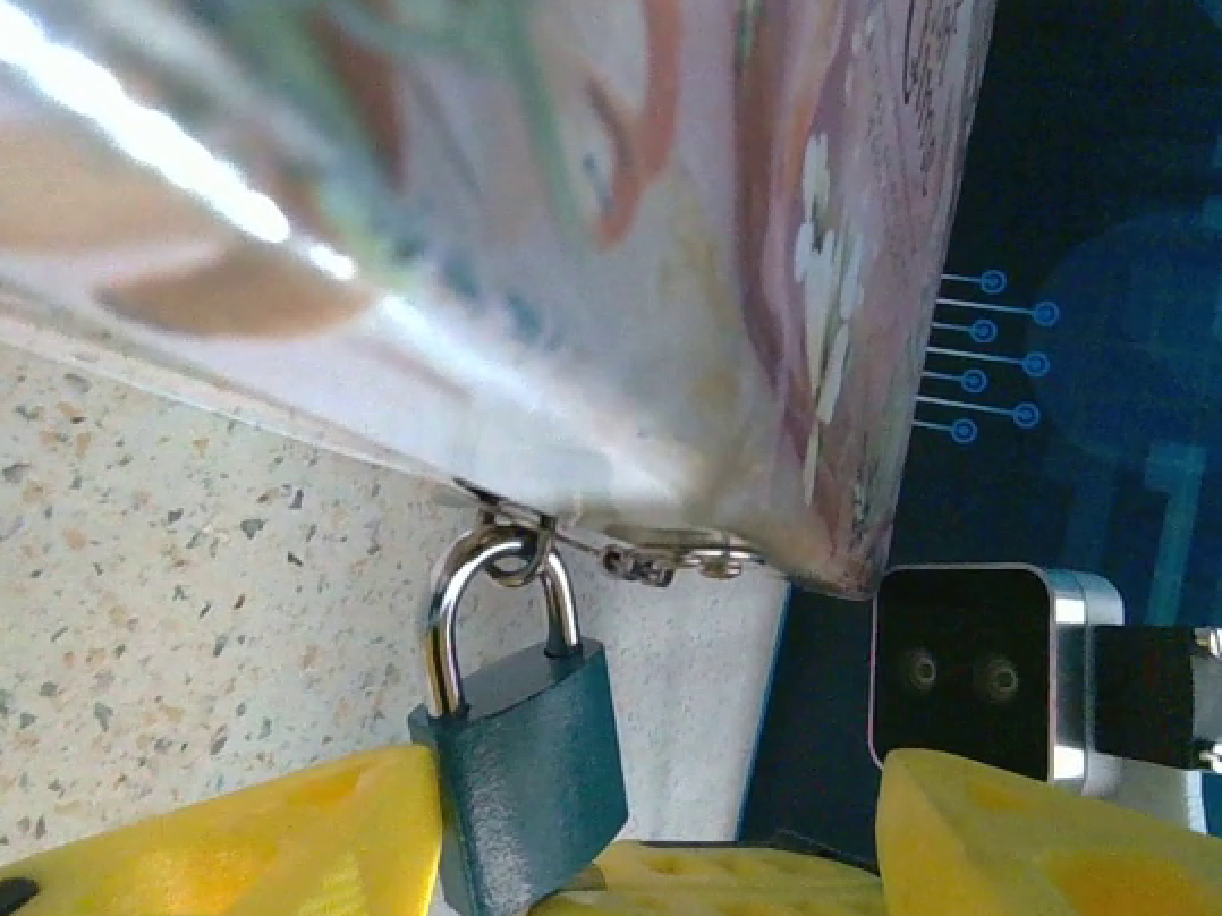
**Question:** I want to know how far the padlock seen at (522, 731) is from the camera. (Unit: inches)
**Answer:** Somewhere near 3.9 in.

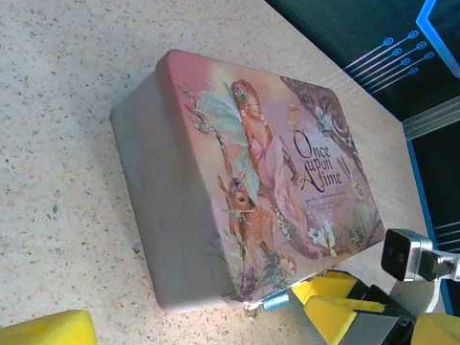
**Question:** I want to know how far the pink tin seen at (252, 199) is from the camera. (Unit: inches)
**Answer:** Somewhere near 10.3 in.

